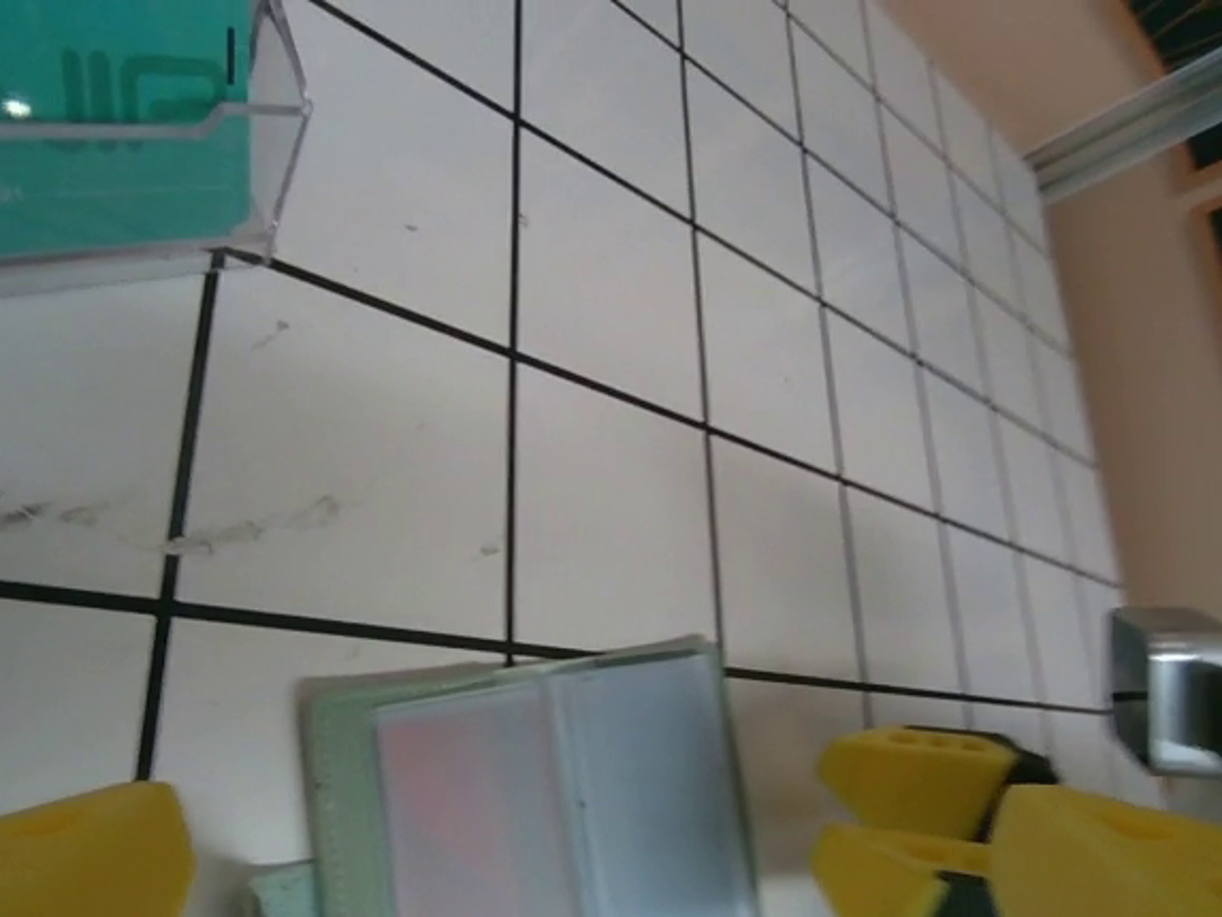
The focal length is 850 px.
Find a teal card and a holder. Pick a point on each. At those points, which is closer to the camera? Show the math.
Teal card: pixel (11, 62), depth ~ 16.1 cm
Holder: pixel (167, 182), depth ~ 19.1 cm
Compare the depths: 16.1 < 19.1
Answer: teal card
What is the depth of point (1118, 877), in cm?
7.3
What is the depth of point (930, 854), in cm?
22.2
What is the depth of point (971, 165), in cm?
66.3
